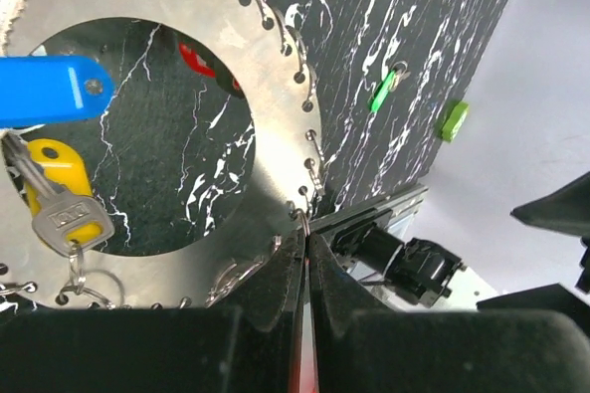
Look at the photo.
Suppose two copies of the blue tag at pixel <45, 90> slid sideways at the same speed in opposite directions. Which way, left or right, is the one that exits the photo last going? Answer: right
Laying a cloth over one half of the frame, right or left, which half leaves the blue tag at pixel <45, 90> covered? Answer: left
